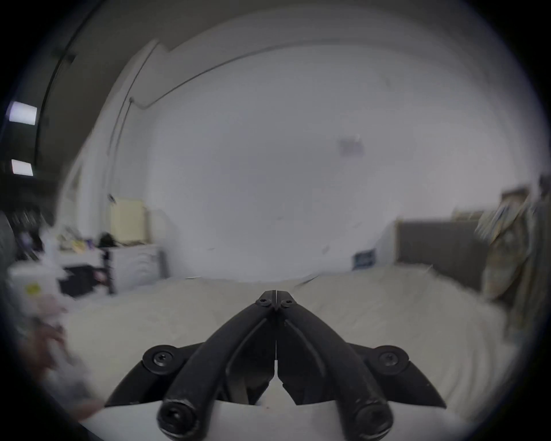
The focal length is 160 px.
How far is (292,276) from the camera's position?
49.06 inches

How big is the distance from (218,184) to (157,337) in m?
1.269

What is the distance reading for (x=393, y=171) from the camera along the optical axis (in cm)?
113.9

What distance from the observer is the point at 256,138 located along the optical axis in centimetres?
136.2

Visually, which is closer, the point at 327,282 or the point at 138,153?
the point at 327,282

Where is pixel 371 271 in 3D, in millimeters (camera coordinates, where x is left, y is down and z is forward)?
(-698, 369, 1015)

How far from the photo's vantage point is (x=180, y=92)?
5.377ft

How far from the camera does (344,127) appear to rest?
1.229 metres

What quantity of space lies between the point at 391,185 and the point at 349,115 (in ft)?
2.472

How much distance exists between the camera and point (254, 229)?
52.18 inches

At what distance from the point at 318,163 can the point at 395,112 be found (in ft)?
3.561

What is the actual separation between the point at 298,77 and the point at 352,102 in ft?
2.160

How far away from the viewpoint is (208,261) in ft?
4.538

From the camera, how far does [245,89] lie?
1.416m

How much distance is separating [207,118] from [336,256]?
6.241 ft

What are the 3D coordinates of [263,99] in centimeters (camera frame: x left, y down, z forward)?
(11.8, -123.5, 137.0)

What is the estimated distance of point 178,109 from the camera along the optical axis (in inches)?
62.97

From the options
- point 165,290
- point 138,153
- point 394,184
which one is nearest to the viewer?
point 165,290

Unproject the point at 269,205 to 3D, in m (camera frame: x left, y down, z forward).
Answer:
(0.045, -0.126, 1.317)

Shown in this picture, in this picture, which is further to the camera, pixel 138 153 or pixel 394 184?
pixel 138 153

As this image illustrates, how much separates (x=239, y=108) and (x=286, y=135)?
2.084 feet

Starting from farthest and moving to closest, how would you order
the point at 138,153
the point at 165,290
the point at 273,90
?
the point at 138,153
the point at 273,90
the point at 165,290
